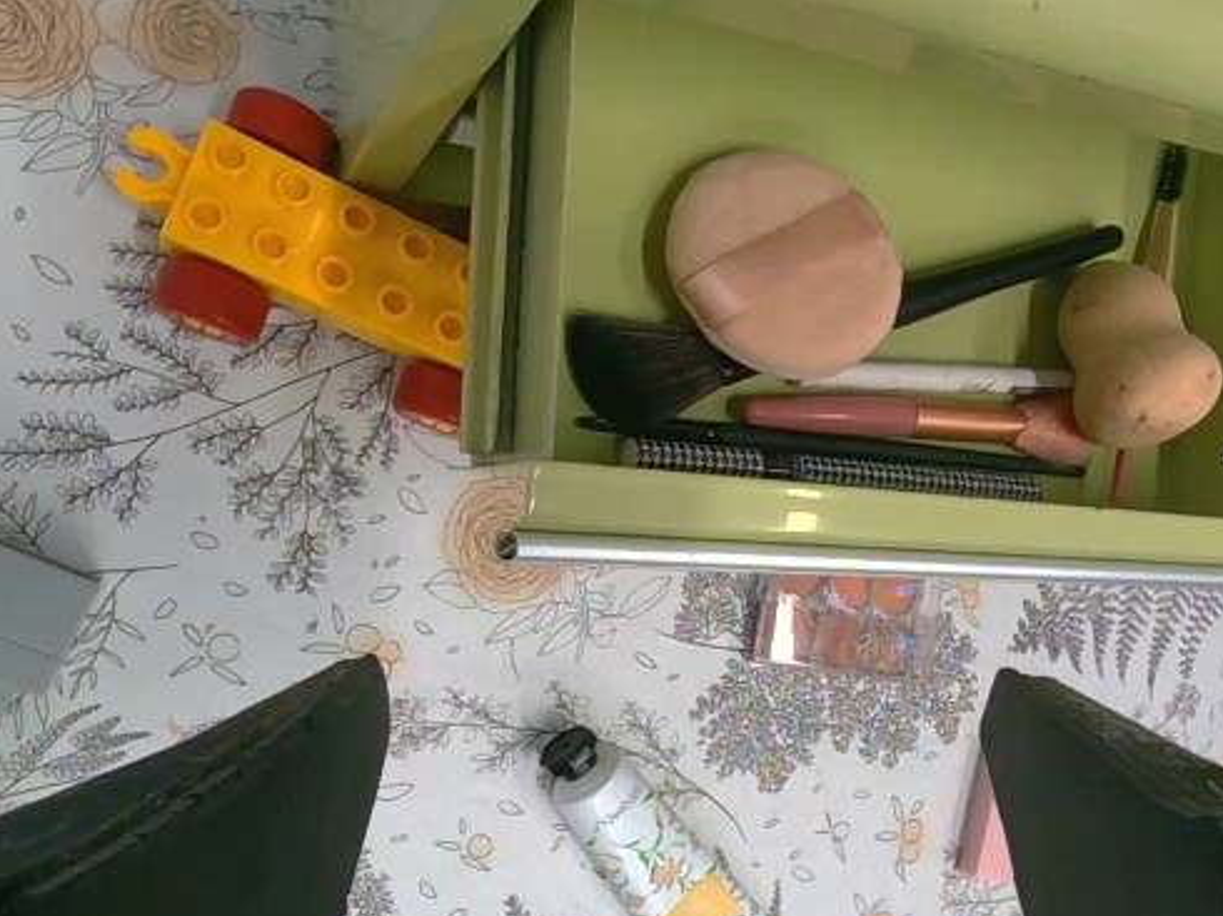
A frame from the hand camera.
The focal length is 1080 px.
Does the right side of the frame lie nearer to the egg-shaped sponge than the left side does? Yes.
Cutting a strip off one side of this photo to lose the peach puff but keep the egg-shaped sponge, which side should I cut, right or left? Left.
Explaining to a person looking back at the camera: is the peach puff on their right or left relative to the orange toy car? Left.
A vertical line sweeps across the photo from right to left. Which does it reach last, the cream tube or the orange toy car? The orange toy car.
Compared with the cream tube, does the peach puff have more room between it and the photo's bottom edge? Yes.
